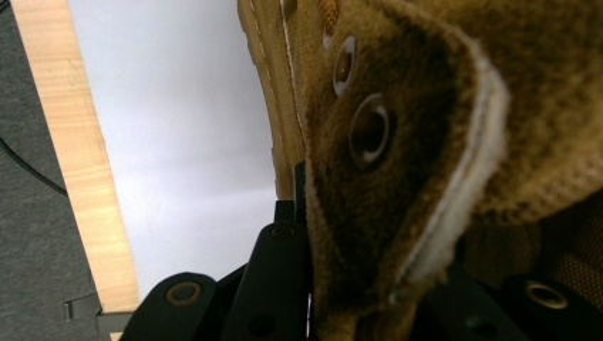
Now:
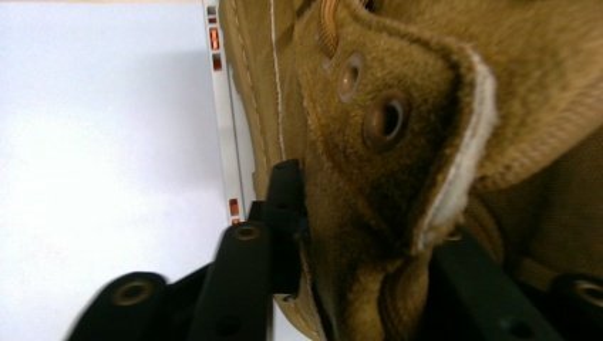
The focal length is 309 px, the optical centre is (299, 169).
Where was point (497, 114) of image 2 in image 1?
moved
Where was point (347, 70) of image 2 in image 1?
moved
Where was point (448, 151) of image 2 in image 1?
on the gripper
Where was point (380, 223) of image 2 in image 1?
on the gripper
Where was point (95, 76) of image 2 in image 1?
out of view
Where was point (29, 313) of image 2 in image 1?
[183, 155]
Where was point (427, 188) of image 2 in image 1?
on the gripper
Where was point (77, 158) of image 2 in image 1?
out of view
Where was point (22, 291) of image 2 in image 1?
[173, 130]
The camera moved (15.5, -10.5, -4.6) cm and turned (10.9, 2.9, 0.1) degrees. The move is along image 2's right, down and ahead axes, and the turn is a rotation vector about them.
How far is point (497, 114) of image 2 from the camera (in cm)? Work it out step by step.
In image 1: it moved, so can't triangulate
Estimated depth ≈ 4.6 cm
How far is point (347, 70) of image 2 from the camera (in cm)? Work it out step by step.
In image 1: it moved, so can't triangulate
Estimated depth ≈ 6.9 cm
